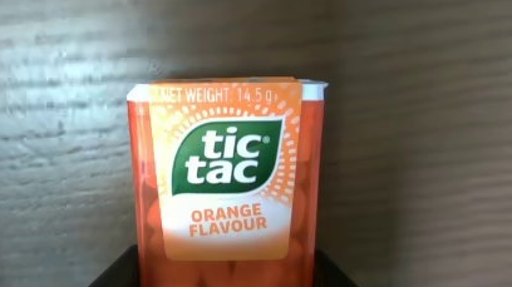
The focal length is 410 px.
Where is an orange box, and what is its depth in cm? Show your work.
Pixel: (225, 133)
Endpoints: (137, 213), (315, 213)
Size in the image = 315 - 137 = 178 px
Actual size ≈ 3.4 cm
Depth = focal length × actual size / size in the image = 410 × 3.4 / 178 = 7.8 cm
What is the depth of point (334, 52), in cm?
10.8
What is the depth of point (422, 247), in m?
0.119
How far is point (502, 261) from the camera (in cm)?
12.2
